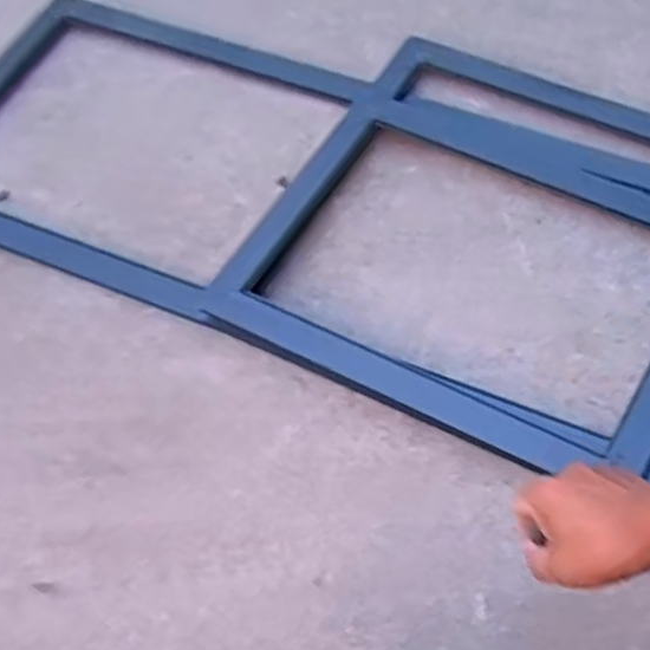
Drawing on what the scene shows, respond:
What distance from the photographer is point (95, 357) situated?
0.97 metres

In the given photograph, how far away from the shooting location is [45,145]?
1.16 meters

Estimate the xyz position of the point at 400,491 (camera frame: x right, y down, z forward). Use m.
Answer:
(0.076, 0.166, 0.823)

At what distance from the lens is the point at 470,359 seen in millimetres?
870

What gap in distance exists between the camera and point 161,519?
2.766 ft

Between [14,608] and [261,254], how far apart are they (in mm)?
427

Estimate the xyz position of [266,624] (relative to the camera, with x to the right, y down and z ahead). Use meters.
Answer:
(-0.052, 0.278, 0.773)

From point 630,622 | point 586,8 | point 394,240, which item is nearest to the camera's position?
point 630,622

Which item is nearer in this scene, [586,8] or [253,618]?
[253,618]

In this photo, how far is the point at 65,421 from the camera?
921mm

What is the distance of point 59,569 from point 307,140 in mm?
570

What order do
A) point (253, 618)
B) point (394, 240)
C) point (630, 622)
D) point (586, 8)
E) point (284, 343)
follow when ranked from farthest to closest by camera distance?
point (586, 8) → point (394, 240) → point (284, 343) → point (253, 618) → point (630, 622)

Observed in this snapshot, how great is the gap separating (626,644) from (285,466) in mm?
377

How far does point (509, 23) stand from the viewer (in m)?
1.11

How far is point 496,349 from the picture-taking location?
0.87m

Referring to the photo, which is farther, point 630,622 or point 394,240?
point 394,240

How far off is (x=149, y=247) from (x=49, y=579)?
0.39 m

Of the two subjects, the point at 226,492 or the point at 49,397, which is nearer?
the point at 226,492

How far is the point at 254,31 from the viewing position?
1198 mm

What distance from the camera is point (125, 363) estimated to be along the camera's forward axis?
952mm

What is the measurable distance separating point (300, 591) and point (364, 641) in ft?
0.26

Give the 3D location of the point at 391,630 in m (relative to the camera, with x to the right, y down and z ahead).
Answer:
(0.061, 0.283, 0.751)

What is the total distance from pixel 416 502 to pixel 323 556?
0.10 metres
